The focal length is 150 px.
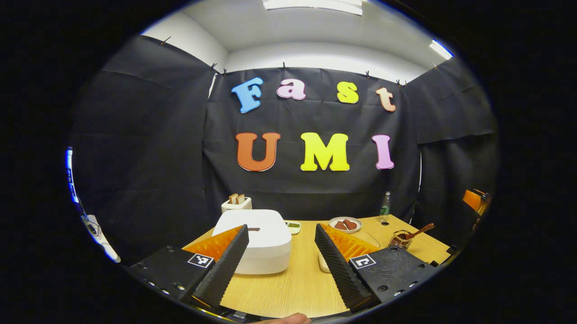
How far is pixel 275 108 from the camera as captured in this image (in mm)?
970

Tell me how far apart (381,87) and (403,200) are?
114.3cm

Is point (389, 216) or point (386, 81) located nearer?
point (389, 216)

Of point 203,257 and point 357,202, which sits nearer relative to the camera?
point 203,257

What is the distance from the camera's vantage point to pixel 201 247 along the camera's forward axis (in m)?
0.08

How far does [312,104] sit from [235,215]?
3.072ft

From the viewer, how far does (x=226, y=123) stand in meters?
0.96

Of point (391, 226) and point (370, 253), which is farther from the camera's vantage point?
point (391, 226)

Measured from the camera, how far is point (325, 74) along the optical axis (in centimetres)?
94.7

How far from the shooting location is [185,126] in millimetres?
753

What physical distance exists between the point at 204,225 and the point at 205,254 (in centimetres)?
106.4

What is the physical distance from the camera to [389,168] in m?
0.89

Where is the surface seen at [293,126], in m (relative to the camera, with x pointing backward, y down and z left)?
(-0.967, -0.297, -0.034)

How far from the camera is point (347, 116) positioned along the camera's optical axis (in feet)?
3.10

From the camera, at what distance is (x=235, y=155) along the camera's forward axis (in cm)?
95.1

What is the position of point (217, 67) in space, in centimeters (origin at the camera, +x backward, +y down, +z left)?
(-91.6, -101.4, 66.1)

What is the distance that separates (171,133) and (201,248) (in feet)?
3.03

